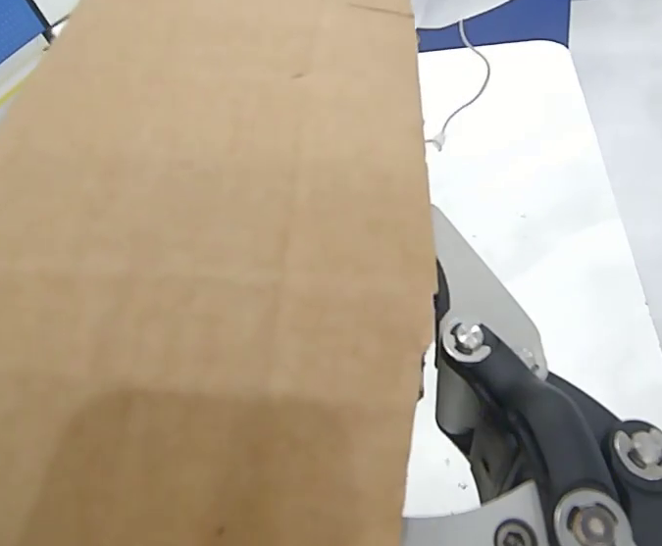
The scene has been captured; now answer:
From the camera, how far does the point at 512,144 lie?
514 millimetres

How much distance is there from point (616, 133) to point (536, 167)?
1.208 meters

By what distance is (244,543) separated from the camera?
2.29 inches

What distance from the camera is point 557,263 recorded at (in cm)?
40.3

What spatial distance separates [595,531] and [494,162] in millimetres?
496

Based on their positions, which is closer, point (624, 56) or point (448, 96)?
point (448, 96)

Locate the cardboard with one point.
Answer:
(194, 236)

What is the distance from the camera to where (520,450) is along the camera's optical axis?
73 mm

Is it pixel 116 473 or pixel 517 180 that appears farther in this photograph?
pixel 517 180

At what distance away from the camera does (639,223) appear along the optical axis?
116.8cm

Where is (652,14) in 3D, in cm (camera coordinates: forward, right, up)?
(175.2, 142.3, 115.0)

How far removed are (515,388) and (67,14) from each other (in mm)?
4257

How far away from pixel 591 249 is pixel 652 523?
0.390 metres

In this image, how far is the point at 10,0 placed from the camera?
301.1 cm

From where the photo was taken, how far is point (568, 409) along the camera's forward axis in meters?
0.072

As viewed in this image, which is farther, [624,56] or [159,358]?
[624,56]

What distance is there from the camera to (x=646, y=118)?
1.385m

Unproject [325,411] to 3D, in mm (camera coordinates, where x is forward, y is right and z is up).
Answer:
(61, -1, -17)
